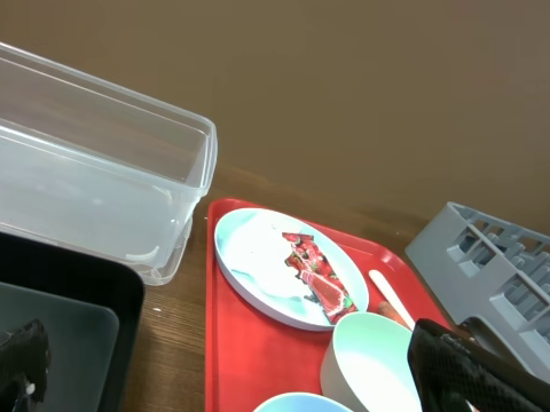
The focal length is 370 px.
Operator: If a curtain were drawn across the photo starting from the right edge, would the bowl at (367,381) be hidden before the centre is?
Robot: Yes.
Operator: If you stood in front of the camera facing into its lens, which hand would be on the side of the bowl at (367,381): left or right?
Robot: Left.
